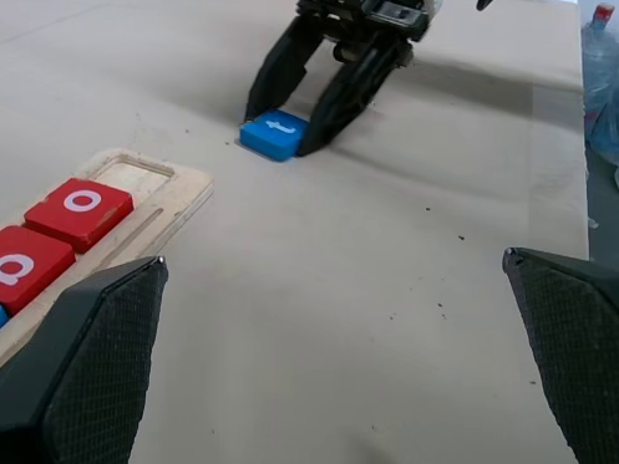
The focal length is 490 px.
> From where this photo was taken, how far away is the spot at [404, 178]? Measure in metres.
0.249 metres
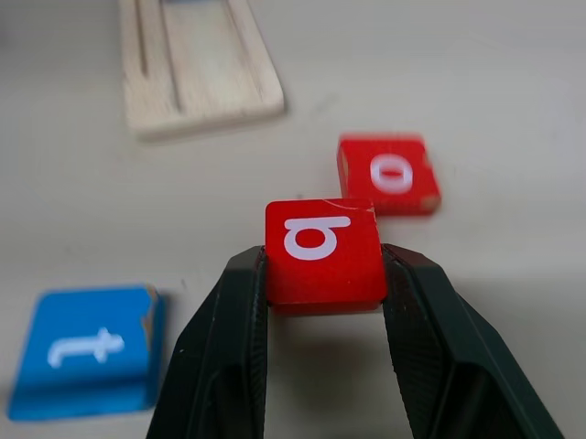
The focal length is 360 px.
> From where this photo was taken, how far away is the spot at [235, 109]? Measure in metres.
0.146 metres
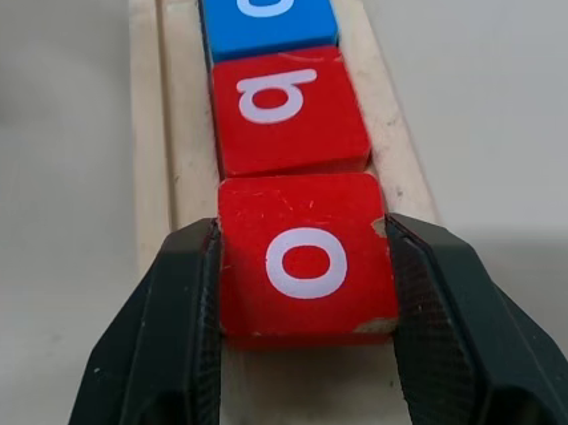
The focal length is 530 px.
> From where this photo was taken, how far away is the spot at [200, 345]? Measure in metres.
0.065 metres
